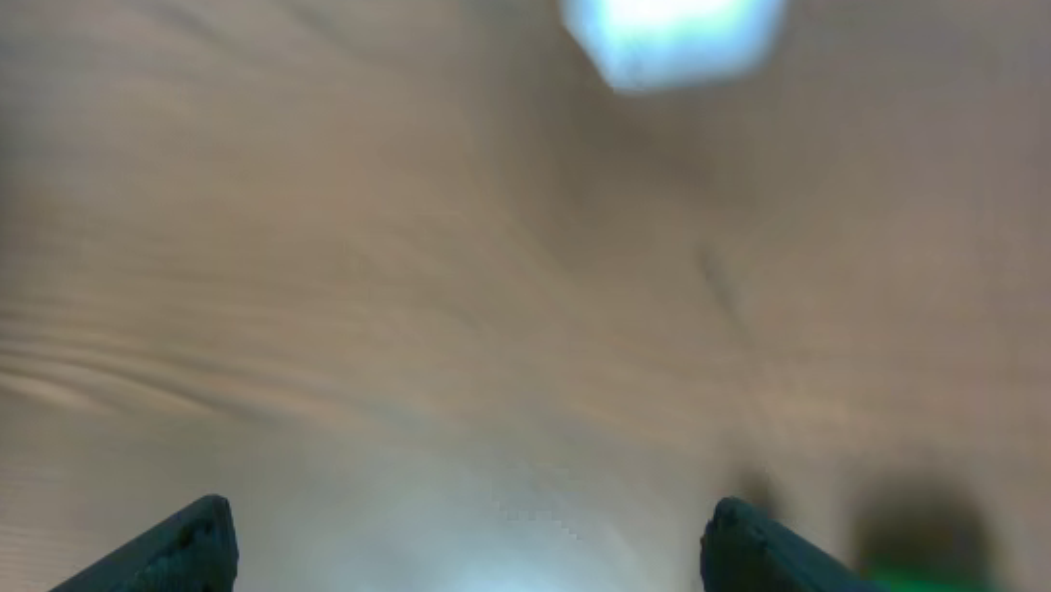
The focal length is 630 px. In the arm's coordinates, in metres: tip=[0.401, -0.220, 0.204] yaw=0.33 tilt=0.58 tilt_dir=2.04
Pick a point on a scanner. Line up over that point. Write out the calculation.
Scanner: at (673, 18)
Spot straight below the gripper: (500, 431)
Error right in the picture ≈ 0.091 m
Error up in the picture ≈ 0.216 m
Picture right, in the arm's axes = (cos(yaw), sin(yaw)) = (cos(0.33), sin(0.33)) = (0.946, 0.324)
Picture up, in the arm's axes = (-sin(yaw), cos(yaw)) = (-0.324, 0.946)
Move = error right · picture right + error up · picture up = 0.091 · (0.946, 0.324) + 0.216 · (-0.324, 0.946) = (0.016, 0.234) m
Goal = tip + move = (0.401, -0.220) + (0.016, 0.234) = (0.417, 0.014) m
Length of the move = √(0.016² + 0.234²) = 0.235 m
Lined up to begin with (within 0.02 m)? 0.235 ≥ 0.02, so no
